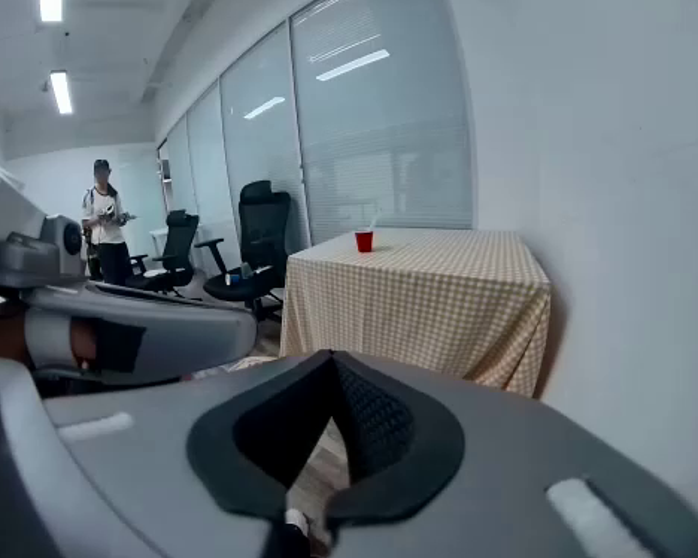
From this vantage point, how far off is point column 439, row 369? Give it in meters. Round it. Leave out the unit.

0.65

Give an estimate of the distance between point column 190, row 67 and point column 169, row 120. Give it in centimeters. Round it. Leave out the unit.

109

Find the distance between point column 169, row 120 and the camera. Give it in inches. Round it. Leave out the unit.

95

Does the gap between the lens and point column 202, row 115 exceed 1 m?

Yes

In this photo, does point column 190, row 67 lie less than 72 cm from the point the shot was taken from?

No

